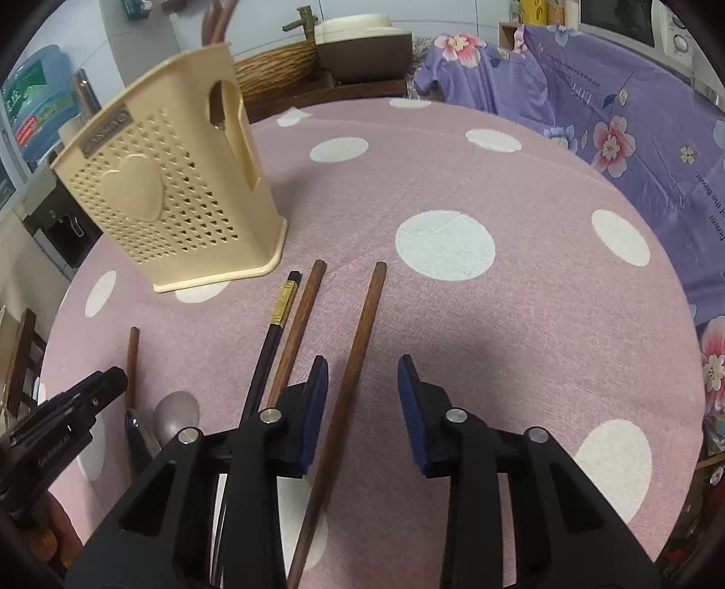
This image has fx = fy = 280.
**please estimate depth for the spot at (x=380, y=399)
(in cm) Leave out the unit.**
13.1

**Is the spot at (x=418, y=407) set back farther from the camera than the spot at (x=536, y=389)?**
no

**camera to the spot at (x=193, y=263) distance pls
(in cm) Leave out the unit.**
18.0

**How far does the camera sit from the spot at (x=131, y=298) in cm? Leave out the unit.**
20.6

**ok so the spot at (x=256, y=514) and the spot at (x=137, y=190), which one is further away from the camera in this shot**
spot at (x=137, y=190)

